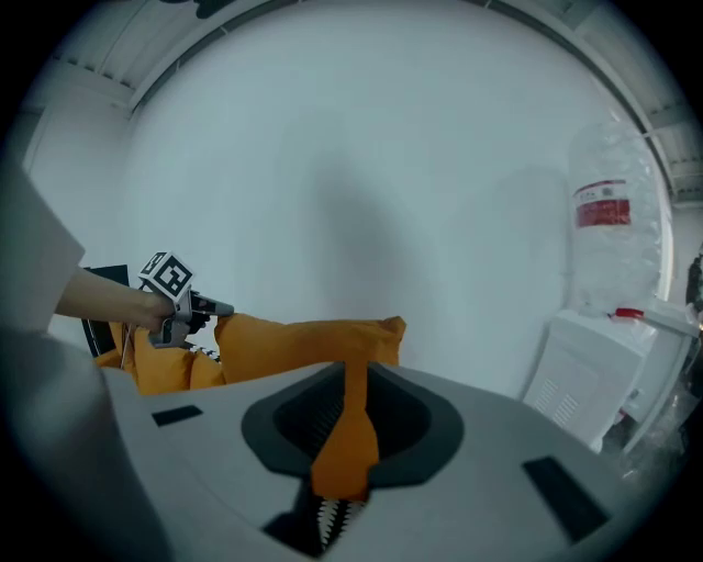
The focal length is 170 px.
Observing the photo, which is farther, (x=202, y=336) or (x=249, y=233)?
(x=202, y=336)

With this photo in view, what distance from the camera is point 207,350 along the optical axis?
1.577 feet

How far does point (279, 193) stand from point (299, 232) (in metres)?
0.118

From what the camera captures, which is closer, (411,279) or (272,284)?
(411,279)

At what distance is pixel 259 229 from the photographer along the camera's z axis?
1.293 feet

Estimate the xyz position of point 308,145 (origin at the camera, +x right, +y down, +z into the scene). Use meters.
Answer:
(-0.114, -0.340, 0.343)

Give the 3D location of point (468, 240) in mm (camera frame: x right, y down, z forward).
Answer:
(261, -89, 327)

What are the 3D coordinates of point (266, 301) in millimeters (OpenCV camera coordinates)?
(-236, 58, 419)

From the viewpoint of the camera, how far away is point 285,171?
1.185 ft

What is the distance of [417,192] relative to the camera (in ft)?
1.082

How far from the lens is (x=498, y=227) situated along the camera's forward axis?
1.016ft

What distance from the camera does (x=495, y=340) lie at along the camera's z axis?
34.0cm

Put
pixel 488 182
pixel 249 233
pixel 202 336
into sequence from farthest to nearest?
1. pixel 202 336
2. pixel 249 233
3. pixel 488 182

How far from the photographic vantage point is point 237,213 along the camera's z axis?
39.6 cm

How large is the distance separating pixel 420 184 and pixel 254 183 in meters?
0.425

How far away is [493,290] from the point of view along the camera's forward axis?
329 millimetres

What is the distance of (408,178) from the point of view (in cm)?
32.8

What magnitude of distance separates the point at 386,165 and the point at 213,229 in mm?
527

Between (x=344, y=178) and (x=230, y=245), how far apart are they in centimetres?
37.0

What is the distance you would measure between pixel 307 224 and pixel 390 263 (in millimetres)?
216

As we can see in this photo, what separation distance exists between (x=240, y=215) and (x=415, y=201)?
1.509ft

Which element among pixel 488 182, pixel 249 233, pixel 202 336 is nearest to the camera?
pixel 488 182

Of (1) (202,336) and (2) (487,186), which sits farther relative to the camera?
(1) (202,336)
